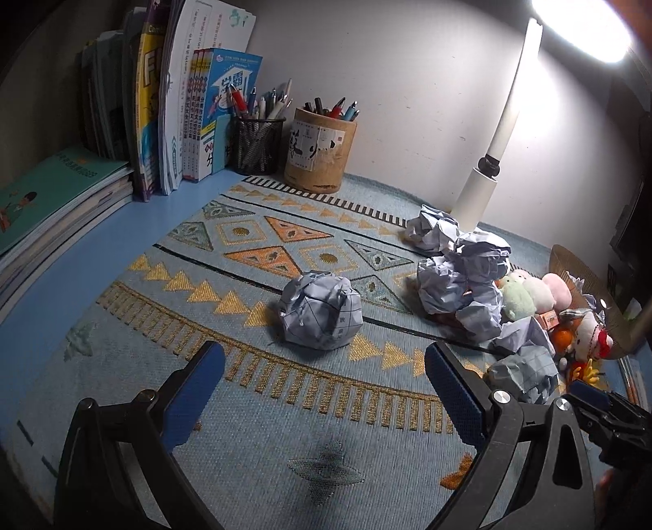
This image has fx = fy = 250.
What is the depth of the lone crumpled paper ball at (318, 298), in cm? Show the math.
Physical size ≈ 5.8 cm
Opposite edges: (315, 270), (324, 351)
Size in the image = √((324 − 315)² + (351 − 270)²) = 81 px
Distance from the camera = focal length × physical size / size in the image = 250 × 5.8 / 81 = 17.9 cm
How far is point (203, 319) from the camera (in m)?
0.172
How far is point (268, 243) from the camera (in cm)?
25.6
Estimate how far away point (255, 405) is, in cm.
13.5
